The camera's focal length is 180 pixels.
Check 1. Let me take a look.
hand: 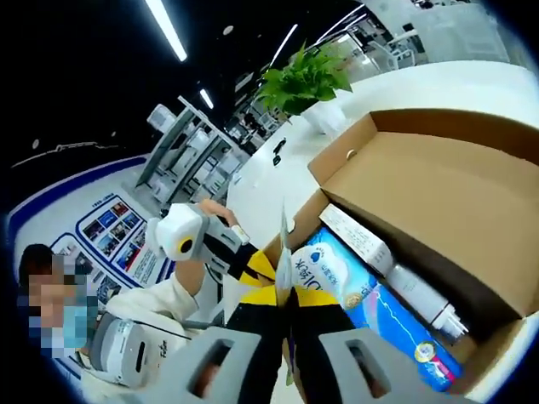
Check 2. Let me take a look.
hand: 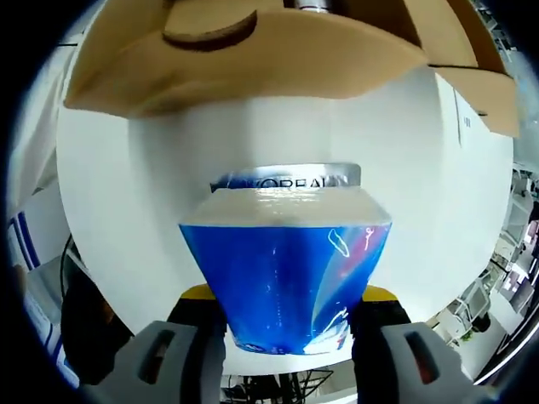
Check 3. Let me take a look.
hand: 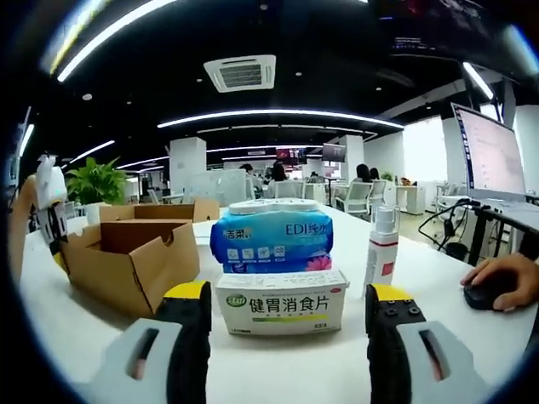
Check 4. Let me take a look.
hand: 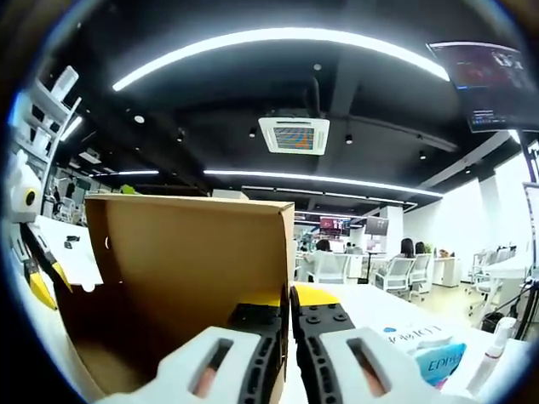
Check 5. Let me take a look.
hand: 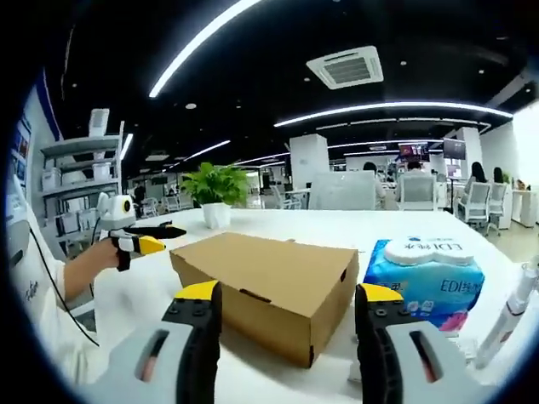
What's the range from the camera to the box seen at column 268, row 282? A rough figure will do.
18 centimetres
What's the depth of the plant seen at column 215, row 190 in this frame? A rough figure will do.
82 centimetres
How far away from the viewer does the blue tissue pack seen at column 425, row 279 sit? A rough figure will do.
11 centimetres
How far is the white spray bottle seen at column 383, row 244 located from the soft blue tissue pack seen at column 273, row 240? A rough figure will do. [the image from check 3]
12 centimetres
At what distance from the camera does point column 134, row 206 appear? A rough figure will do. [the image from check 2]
13 centimetres
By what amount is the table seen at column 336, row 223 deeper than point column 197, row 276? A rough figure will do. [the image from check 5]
52 centimetres
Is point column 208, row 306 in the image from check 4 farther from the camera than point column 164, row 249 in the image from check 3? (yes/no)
no
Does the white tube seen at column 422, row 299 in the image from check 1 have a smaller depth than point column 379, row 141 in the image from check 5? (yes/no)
yes
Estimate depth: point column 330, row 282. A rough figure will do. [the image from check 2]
6 centimetres
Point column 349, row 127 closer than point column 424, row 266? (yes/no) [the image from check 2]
yes
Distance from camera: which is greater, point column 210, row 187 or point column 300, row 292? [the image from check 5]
point column 210, row 187
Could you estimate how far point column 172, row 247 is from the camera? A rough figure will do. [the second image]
14 centimetres
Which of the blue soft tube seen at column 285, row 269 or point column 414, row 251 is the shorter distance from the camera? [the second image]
the blue soft tube seen at column 285, row 269
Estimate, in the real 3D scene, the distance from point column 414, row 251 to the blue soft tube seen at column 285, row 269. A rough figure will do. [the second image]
20 centimetres
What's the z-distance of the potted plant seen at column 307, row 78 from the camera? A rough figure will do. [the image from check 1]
48 centimetres
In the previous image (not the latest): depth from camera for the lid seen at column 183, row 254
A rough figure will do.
14 centimetres
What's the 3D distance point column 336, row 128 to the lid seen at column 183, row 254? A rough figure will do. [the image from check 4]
302 centimetres
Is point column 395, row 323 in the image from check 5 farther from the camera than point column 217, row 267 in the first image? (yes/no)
no
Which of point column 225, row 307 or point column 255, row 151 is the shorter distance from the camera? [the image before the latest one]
point column 225, row 307
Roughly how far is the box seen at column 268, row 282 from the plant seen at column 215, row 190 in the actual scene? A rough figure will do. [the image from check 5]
70 centimetres
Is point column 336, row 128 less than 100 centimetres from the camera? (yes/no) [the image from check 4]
no
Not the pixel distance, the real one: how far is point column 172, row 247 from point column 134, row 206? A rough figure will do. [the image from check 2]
5 centimetres
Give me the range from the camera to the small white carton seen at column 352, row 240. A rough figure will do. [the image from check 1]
18 centimetres
